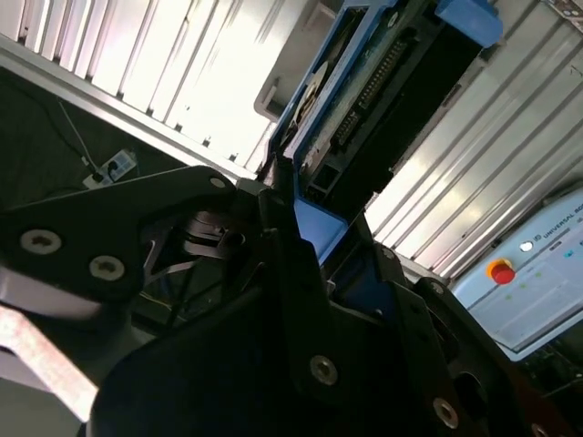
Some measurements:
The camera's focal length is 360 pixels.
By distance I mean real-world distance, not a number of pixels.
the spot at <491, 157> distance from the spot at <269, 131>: 0.302 m
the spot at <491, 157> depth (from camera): 0.486 m
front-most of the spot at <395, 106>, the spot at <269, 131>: The spot at <395, 106>
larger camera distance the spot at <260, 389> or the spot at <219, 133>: The spot at <219, 133>
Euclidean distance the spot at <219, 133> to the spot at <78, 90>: 0.182 m
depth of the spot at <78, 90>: 0.452 m
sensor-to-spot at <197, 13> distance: 0.407 m
